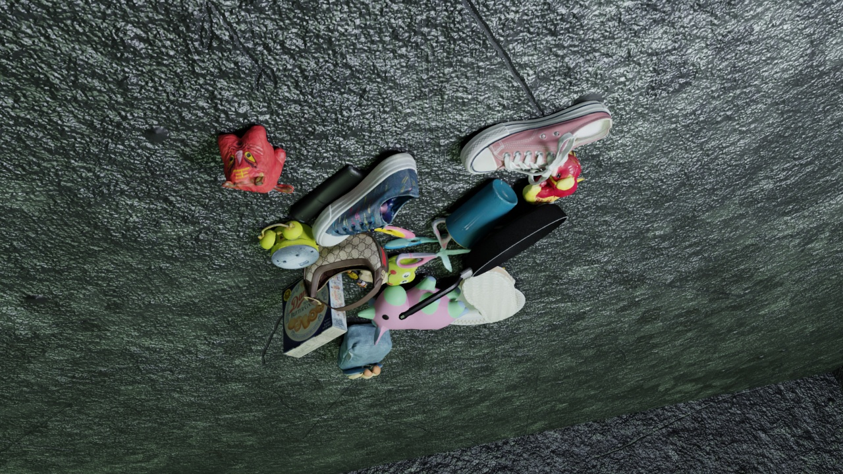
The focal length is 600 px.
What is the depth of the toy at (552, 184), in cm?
104.8
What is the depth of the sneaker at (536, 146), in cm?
93.7
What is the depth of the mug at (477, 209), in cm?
107.6
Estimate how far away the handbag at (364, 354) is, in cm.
147.4
